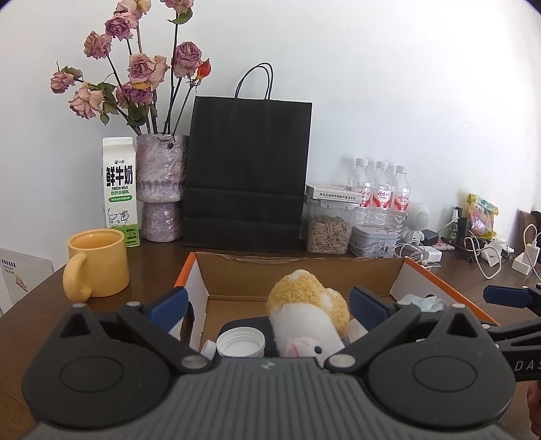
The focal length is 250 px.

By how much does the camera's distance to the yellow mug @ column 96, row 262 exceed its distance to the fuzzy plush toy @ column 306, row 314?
around 3.3 in
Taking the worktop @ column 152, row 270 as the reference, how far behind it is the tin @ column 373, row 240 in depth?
around 5.5 in
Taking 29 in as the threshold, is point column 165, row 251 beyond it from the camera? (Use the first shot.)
no
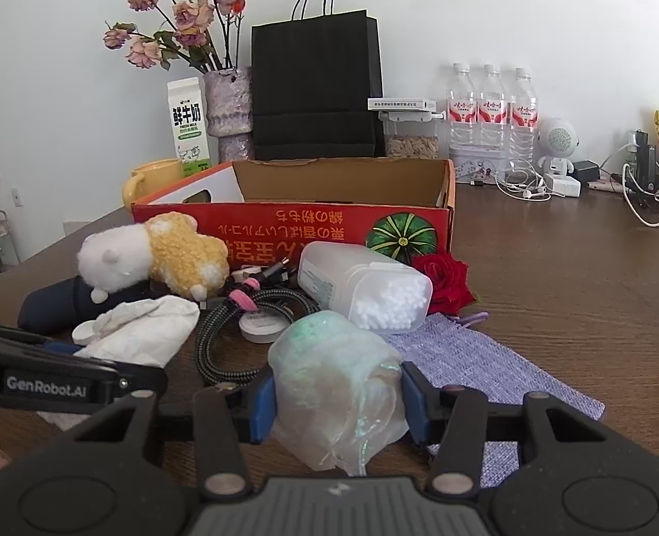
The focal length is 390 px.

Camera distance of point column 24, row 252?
around 57.3 in
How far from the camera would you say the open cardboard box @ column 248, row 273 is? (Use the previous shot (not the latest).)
around 13.3 in
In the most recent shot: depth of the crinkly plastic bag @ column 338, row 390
around 4.6 in
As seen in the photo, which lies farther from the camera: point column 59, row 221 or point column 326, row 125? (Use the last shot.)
point column 59, row 221
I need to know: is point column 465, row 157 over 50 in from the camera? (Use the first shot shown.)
no
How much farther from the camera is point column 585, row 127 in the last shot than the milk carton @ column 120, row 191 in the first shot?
7.7 in
